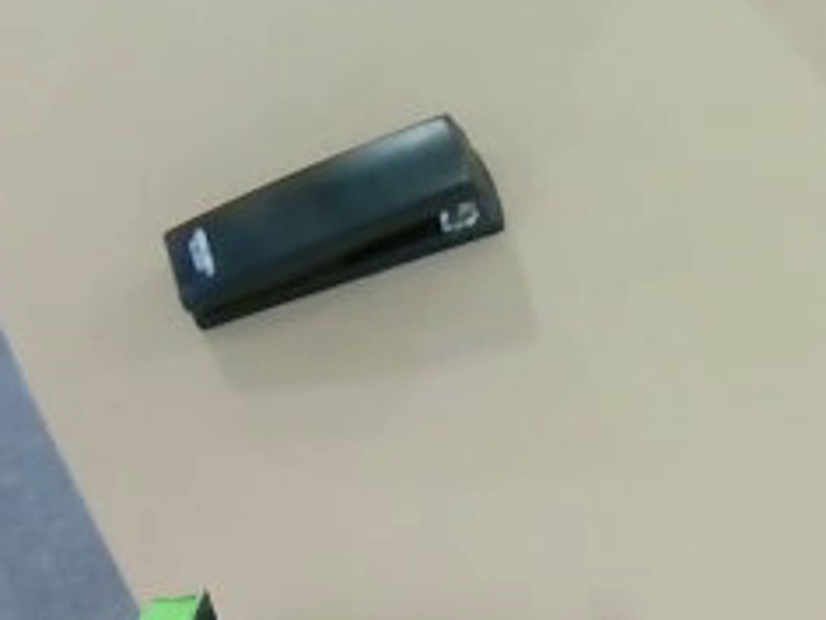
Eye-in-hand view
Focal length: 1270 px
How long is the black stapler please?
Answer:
Roughly 4.5 in.
